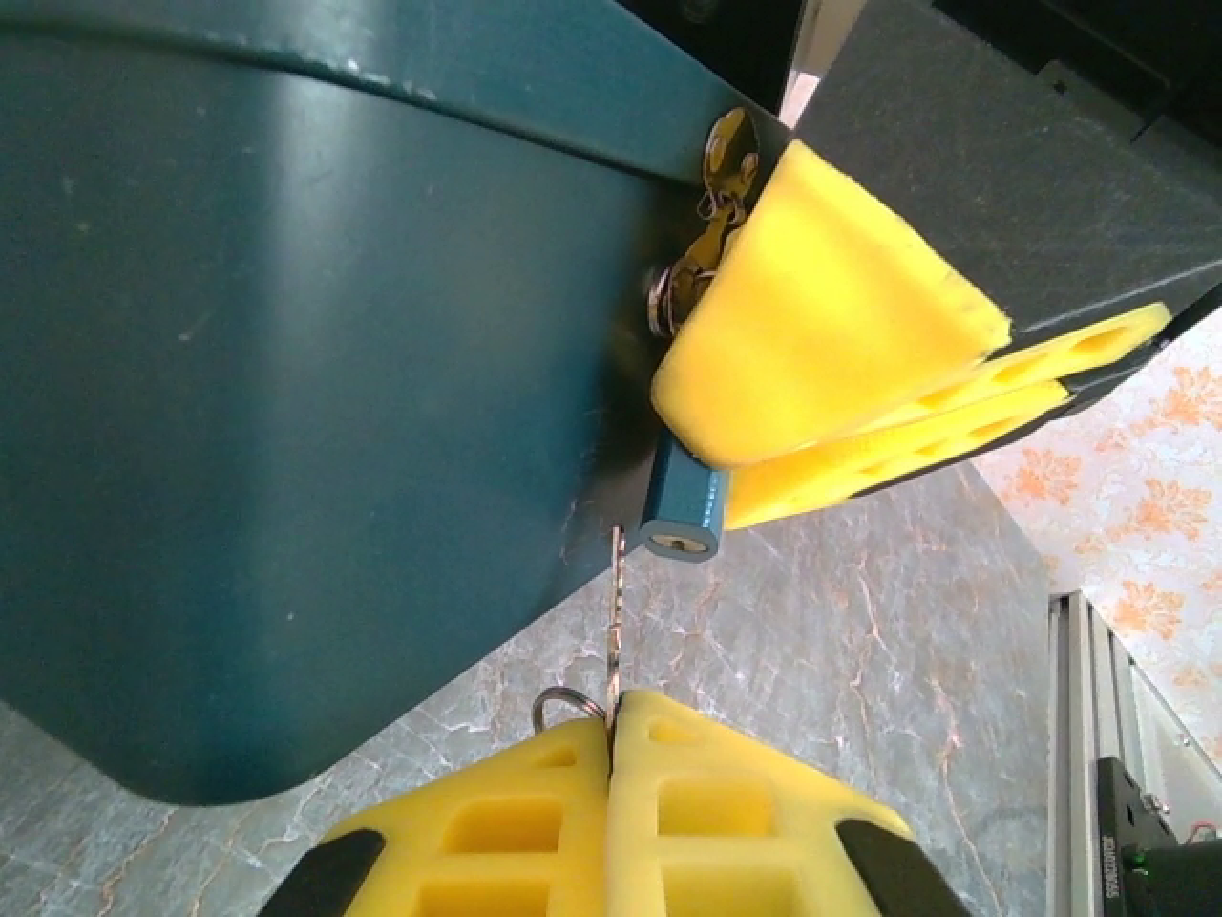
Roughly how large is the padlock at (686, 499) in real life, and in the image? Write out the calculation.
True size ≈ 1.3 cm
Opposite edges: (673, 557), (696, 460)
Size in pixels = √((696 − 673)² + (557 − 460)²) = 100 px
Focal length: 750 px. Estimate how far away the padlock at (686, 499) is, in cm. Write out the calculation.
Distance from the camera = focal length × true size / size in pixels = 750 × 1.3 / 100 = 9.8 cm
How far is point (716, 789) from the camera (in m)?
0.071
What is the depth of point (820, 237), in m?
0.085
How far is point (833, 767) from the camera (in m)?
0.293
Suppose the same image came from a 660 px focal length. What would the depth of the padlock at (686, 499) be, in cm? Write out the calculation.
Distance from the camera = focal length × true size / size in pixels = 660 × 1.3 / 100 = 8.6 cm
